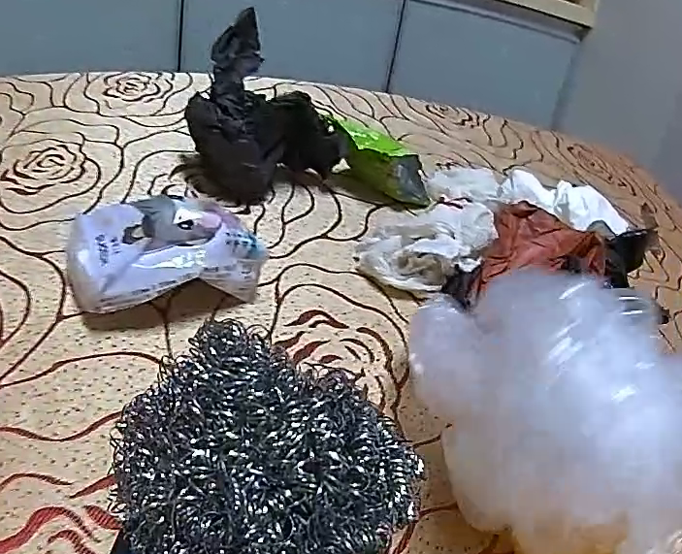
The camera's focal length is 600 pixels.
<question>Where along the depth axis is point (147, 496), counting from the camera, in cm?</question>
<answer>around 8.9 cm</answer>
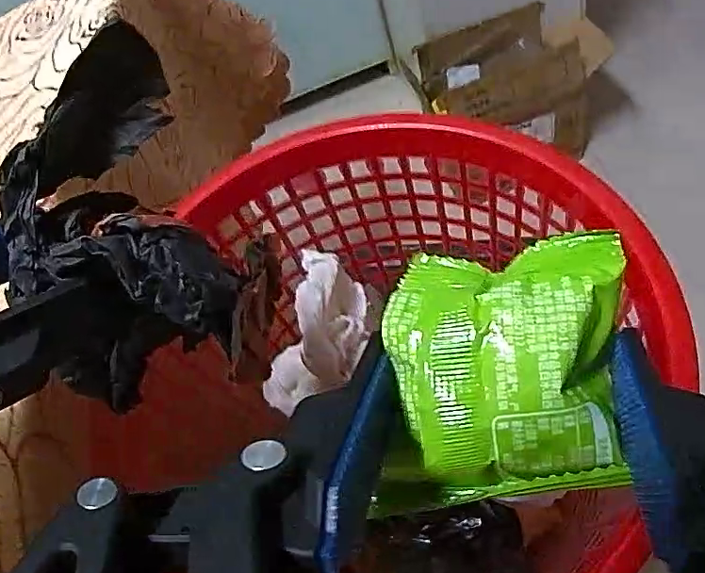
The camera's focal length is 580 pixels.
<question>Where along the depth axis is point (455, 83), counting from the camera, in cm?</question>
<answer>around 95.1 cm</answer>
